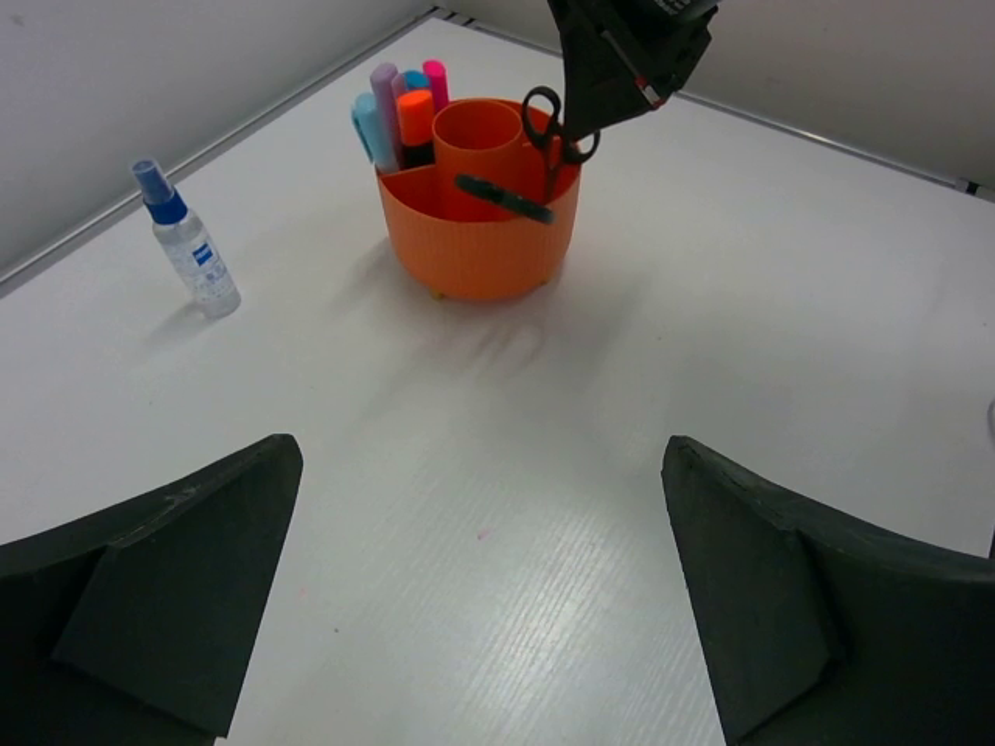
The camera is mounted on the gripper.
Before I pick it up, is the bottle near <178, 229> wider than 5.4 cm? no
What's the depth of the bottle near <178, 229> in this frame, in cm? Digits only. 40.4
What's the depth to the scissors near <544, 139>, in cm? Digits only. 40.1
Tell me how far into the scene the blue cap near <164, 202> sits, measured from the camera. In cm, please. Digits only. 39.0
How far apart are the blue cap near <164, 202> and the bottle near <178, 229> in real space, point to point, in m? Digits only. 0.020
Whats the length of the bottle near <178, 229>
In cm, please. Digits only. 12.5
